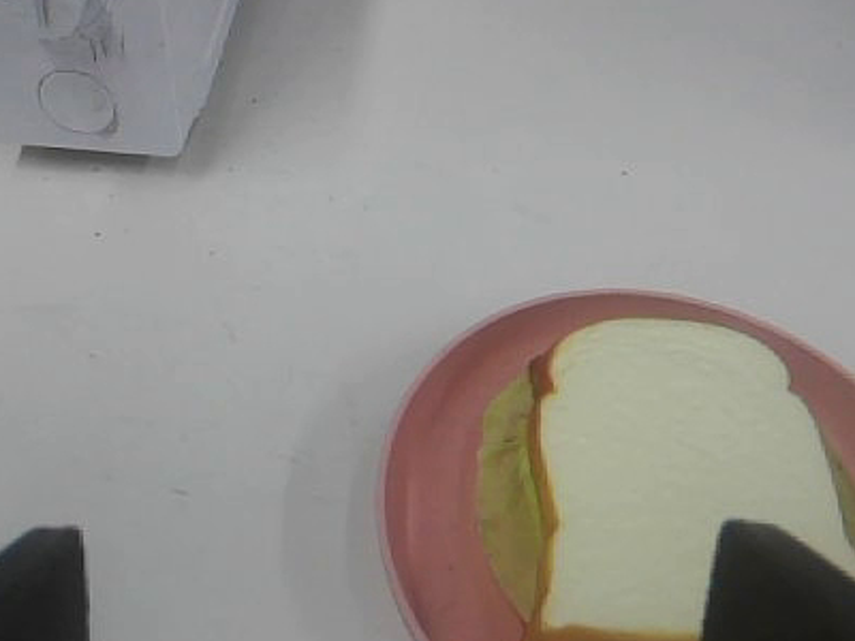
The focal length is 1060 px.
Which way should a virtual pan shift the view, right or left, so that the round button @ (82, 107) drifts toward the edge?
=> Right
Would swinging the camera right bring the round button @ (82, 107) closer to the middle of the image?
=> No
